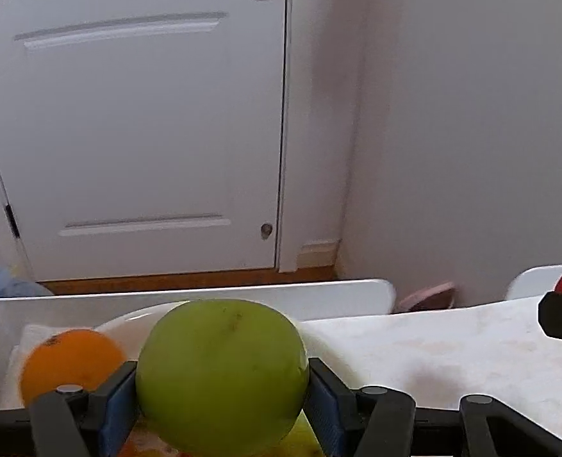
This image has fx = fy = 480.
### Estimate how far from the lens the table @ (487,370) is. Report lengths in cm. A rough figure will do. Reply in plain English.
It's roughly 30 centimetres from the lens.

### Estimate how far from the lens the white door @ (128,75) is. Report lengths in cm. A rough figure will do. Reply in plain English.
It's roughly 105 centimetres from the lens.

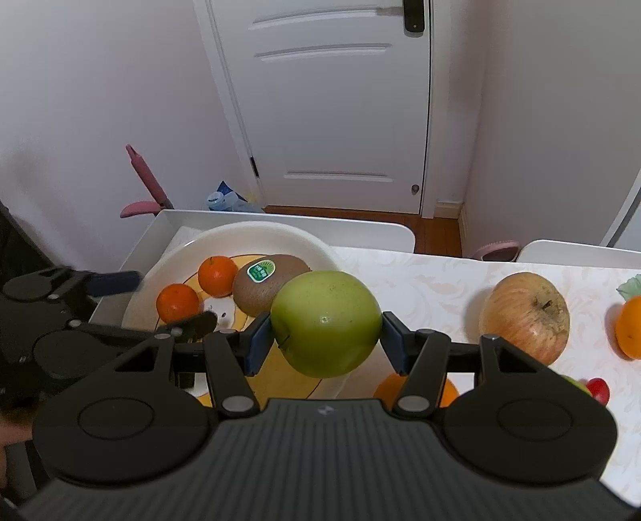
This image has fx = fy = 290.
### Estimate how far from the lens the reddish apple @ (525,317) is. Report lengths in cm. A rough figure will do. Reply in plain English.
It's roughly 15 centimetres from the lens.

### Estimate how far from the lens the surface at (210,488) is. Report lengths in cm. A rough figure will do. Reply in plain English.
It's roughly 3 centimetres from the lens.

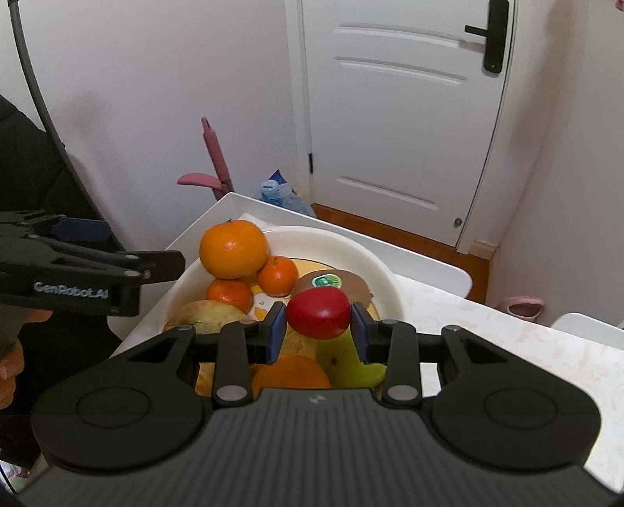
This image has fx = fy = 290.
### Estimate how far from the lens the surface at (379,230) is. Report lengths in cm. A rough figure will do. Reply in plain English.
It's roughly 140 centimetres from the lens.

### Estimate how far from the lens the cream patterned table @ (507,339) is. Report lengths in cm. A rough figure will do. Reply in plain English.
It's roughly 21 centimetres from the lens.

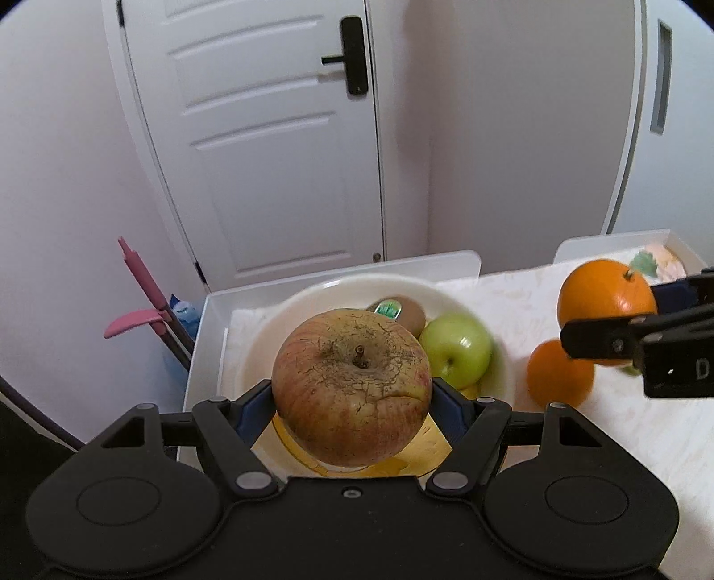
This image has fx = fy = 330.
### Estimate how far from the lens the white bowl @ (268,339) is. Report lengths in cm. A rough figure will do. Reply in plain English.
It's roughly 27 centimetres from the lens.

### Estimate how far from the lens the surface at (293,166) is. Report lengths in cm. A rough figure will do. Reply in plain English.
It's roughly 106 centimetres from the lens.

